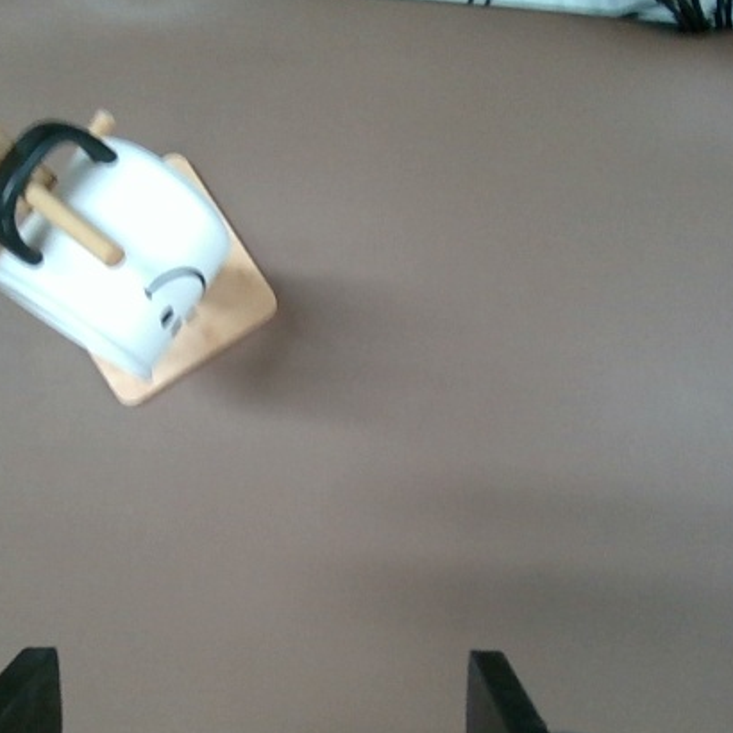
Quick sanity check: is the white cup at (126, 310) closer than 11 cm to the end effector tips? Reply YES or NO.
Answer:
NO
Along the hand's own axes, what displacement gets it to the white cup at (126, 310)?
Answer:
left 7.3 cm, up 10.1 cm and forward 16.2 cm
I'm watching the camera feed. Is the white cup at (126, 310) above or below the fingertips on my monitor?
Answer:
above
